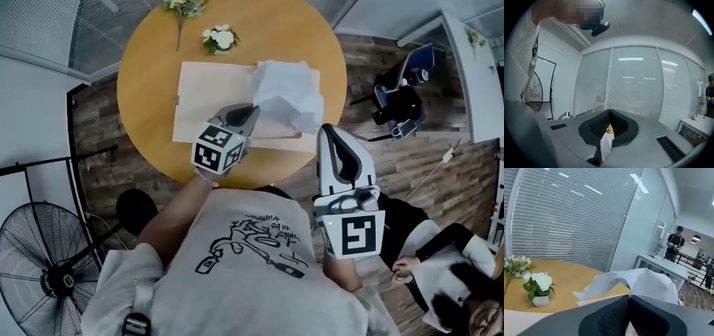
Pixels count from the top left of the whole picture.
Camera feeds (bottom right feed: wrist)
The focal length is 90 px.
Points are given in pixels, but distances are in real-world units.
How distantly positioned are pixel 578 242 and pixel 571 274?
1.162 ft

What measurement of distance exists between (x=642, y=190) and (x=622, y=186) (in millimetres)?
433

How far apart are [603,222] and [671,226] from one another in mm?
3178

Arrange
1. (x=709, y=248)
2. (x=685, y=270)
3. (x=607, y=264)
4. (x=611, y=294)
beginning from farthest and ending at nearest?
(x=709, y=248) → (x=685, y=270) → (x=607, y=264) → (x=611, y=294)

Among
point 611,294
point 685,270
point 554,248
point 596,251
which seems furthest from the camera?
point 685,270

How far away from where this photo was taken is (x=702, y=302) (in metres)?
1.484

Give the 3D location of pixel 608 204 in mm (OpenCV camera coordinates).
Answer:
(-17, -503, 897)

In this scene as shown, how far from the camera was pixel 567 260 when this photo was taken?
845mm

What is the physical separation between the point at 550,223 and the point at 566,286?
0.488 metres

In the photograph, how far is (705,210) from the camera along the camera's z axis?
7.421 ft

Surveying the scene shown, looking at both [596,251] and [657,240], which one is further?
[657,240]

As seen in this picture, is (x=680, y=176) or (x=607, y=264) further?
(x=680, y=176)

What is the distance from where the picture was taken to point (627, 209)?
3.551ft

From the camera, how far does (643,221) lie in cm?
144.2

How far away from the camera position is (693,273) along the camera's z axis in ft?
9.272

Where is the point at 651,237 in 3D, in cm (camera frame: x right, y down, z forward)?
(100.6, -36.1, 193.7)

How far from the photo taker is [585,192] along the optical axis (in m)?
0.702

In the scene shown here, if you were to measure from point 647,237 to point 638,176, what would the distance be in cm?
116.8

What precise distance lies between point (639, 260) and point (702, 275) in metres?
3.548

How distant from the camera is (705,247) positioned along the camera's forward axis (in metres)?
3.225

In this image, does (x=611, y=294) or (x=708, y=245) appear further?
(x=708, y=245)

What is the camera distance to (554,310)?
321 millimetres

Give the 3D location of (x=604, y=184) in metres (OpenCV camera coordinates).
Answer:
(-0.069, -0.657, 0.767)
